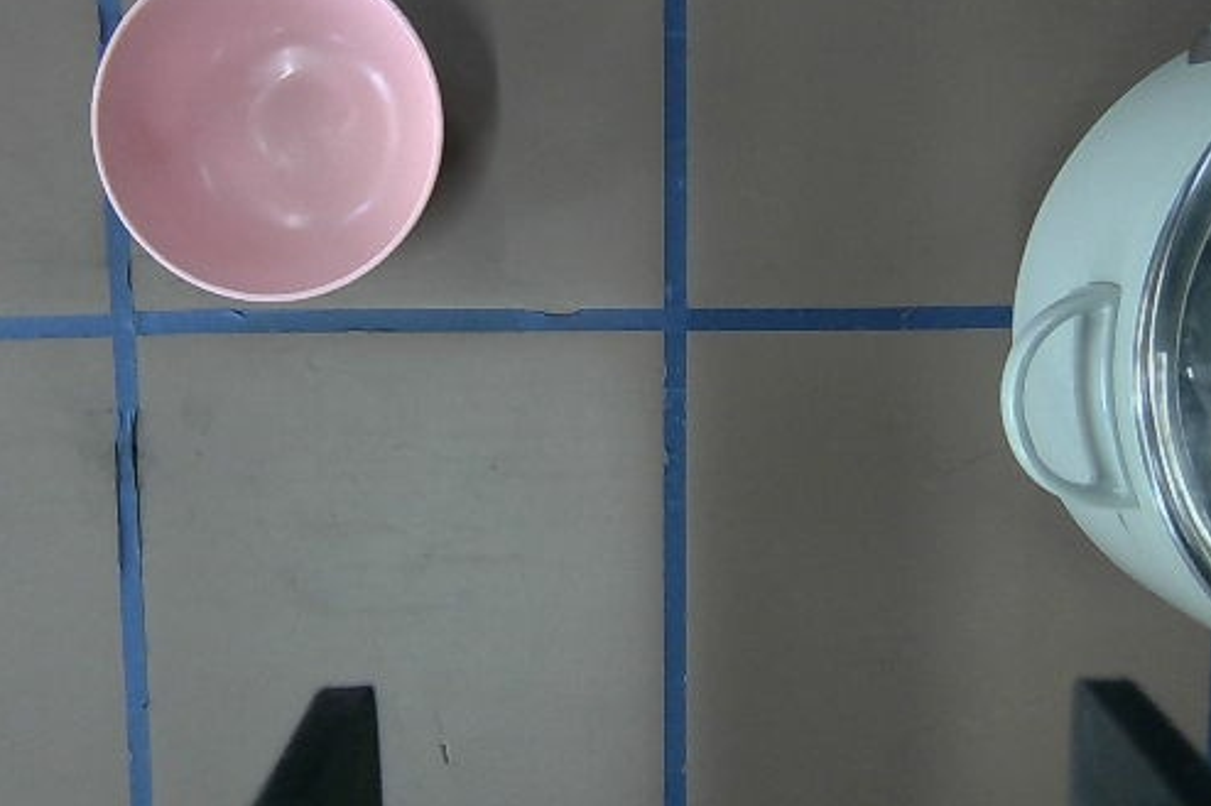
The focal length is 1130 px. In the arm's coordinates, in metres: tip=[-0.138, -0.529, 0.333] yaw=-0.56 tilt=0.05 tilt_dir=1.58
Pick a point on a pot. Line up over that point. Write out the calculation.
Pot: at (1092, 278)
Going straight down, the gripper lands at: (678, 386)
Offset right in the picture ≈ 0.140 m
Offset up in the picture ≈ 0.050 m
Picture right, in the arm's axes = (cos(yaw), sin(yaw)) = (cos(-0.56), sin(-0.56)) = (0.847, -0.531)
Picture up, in the arm's axes = (-sin(yaw), cos(yaw)) = (0.531, 0.847)
Move = offset right × picture right + offset up × picture up = 0.140 × (0.847, -0.531) + 0.050 × (0.531, 0.847) = (0.145, -0.032) m
Goal = tip + move = (-0.138, -0.529) + (0.145, -0.032) = (0.007, -0.561) m
Distance to move = √(0.145² + (-0.032)²) = 0.148 m
Lined up before moving (within 0.02 m)? 0.148 ≥ 0.02, so no
